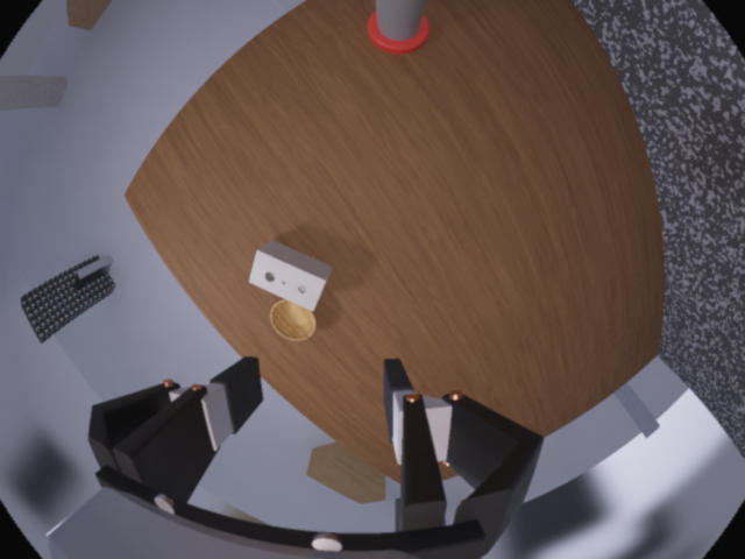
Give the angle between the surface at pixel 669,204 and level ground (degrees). 90
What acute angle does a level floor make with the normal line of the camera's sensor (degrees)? 67
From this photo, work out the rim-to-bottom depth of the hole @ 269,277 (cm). 1.8
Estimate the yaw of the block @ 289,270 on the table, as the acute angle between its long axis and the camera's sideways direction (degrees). 25
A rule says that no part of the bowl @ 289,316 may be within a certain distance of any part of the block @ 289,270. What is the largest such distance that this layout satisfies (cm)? 1.0
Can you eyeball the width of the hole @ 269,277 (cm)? 1.7
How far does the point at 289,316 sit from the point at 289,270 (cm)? 12.1
